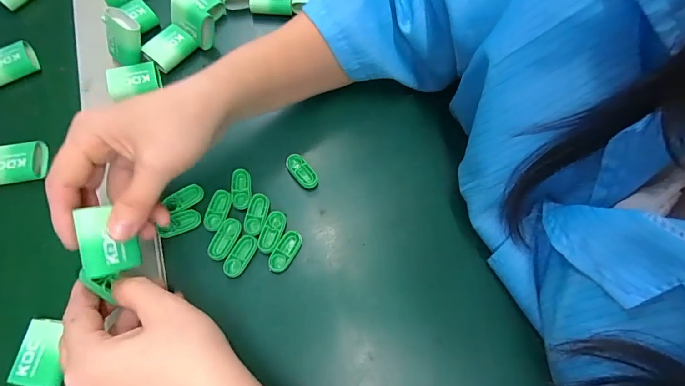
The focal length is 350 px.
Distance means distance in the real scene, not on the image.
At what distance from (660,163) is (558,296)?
9.8 cm

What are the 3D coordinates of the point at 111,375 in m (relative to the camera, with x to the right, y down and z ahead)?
(-0.115, 0.091, 0.174)

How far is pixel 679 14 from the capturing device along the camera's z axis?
15.4cm

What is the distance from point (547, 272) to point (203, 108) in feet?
0.852

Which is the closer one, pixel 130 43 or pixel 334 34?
pixel 334 34

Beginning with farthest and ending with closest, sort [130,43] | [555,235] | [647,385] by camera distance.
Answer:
[130,43], [555,235], [647,385]

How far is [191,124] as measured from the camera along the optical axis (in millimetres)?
218

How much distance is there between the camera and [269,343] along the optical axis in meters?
0.266

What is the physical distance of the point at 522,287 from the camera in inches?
10.37

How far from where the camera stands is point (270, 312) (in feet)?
0.918

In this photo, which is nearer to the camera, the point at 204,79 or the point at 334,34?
the point at 204,79

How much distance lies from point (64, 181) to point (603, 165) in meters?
0.322

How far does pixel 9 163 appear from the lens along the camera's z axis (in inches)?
11.51

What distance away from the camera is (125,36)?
310 millimetres

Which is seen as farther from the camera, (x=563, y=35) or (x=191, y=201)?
(x=191, y=201)

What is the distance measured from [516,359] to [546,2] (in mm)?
244

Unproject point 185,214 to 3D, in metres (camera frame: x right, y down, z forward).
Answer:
(-0.127, 0.017, 0.283)

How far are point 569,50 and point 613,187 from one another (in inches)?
3.60

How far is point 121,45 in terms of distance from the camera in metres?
0.316

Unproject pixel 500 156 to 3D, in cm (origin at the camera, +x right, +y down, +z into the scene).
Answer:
(10.4, -2.4, 22.9)

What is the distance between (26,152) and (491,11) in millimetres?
380

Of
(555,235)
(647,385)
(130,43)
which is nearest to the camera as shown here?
(647,385)

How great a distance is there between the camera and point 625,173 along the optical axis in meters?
0.206
